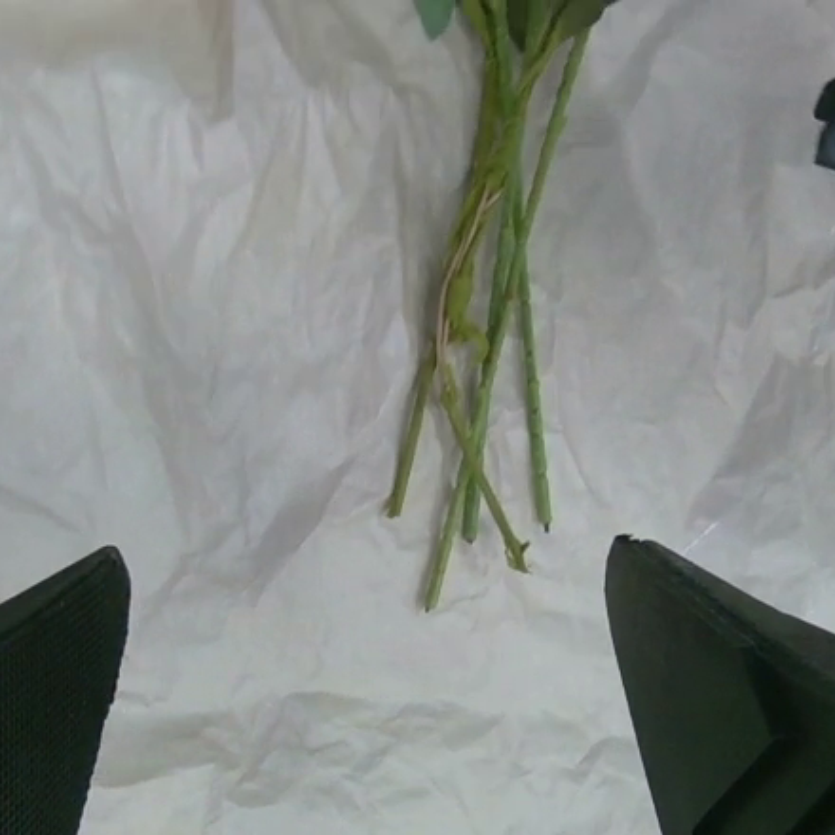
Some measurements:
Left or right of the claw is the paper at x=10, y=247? Left
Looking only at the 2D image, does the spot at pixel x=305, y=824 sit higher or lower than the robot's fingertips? Lower
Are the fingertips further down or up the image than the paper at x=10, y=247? Down
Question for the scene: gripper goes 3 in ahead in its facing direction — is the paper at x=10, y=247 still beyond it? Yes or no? Yes
